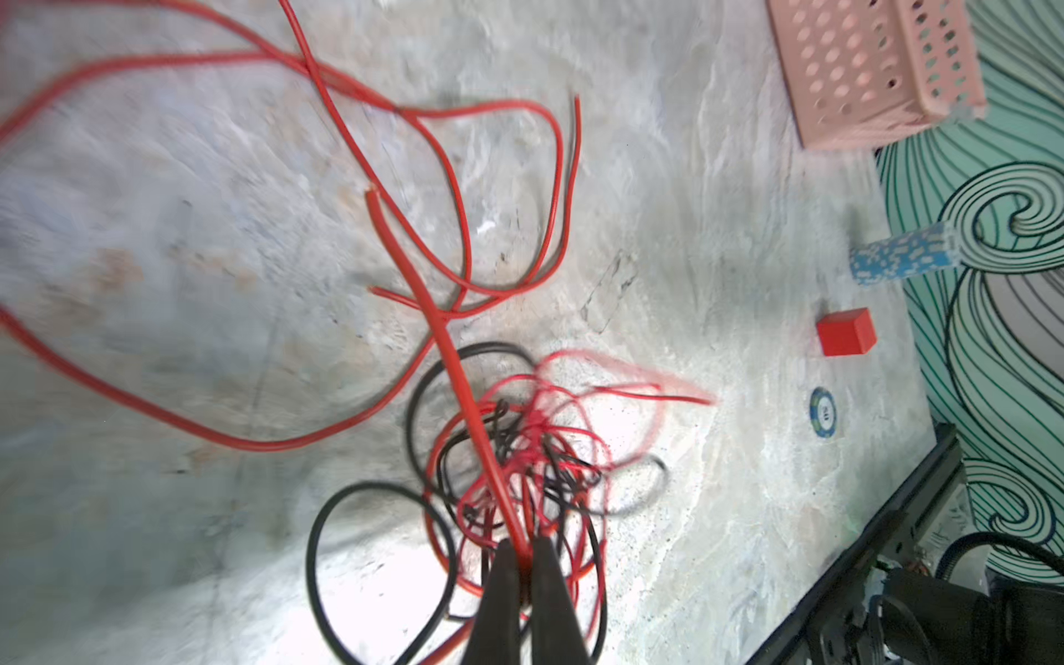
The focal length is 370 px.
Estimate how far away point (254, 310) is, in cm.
13.9
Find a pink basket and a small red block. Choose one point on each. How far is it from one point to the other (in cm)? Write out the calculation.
Pink basket: pixel (881, 61), depth ≈ 29.2 cm
Small red block: pixel (844, 328), depth ≈ 31.8 cm
Gap in the image plane ≈ 19.6 cm
Depth gap = 31.8 - 29.2 = 2.6 cm
Total distance = √(gap in the image plane² + depth gap²) = √(19.6² + 2.6²) = 19.8 cm
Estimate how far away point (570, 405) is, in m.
0.20
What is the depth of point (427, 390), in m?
0.17
